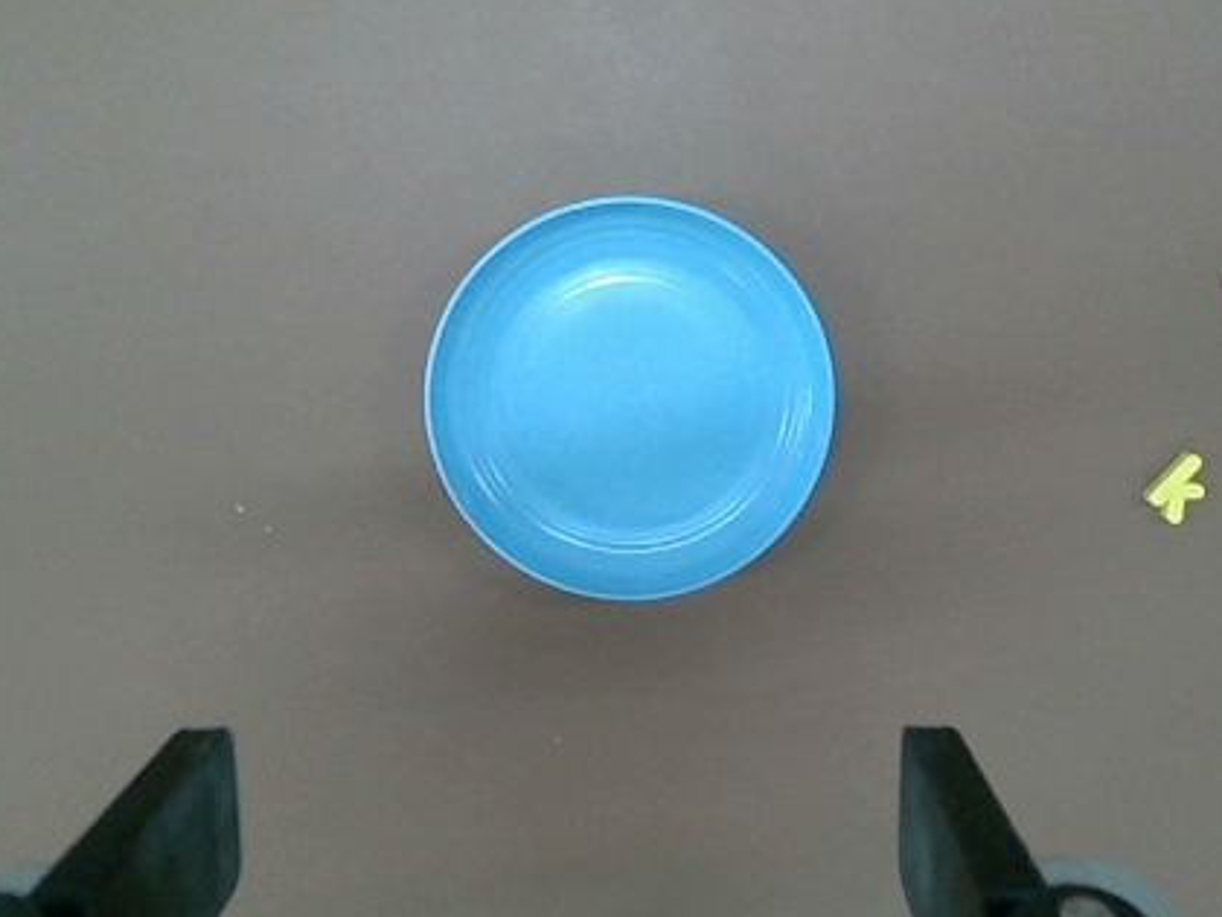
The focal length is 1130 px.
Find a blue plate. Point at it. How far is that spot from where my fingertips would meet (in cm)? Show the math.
Where the fingertips would meet: pixel (572, 753), depth ≈ 16.4 cm
Blue plate: pixel (629, 374), depth ≈ 56.0 cm
Forward = object depth − fingertip depth = 56.0 − 16.4 = 39.6 cm
Right of the fingertips ≈ 0.4 cm
Down from the fingertips ≈ -3.9 cm
Total distance = √(forward² + right² + down²) = √(39.6² + 0.4² + (-3.9)²) = 39.8 cm
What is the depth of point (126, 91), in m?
0.548
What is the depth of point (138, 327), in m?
0.560
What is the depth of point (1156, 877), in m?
0.599
